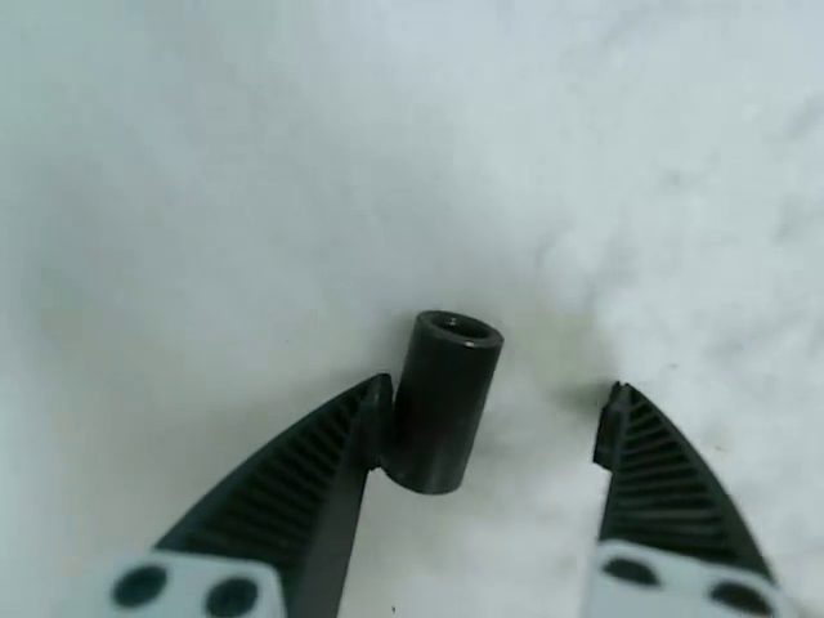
Q: What is the maximum extent of the black sleeve seen at 444,403? I need it in centimeters. No need to be exact.
A: Approximately 4 cm.
Q: teleop here, will the black sleeve seen at 444,403 fit between the pads at 0.88 cm open?
A: Nope
Q: In this picture, how far from the camera is the black sleeve seen at 444,403? I need it in centimeters. No need to be exact.
A: The black sleeve seen at 444,403 sits about 13 cm away.
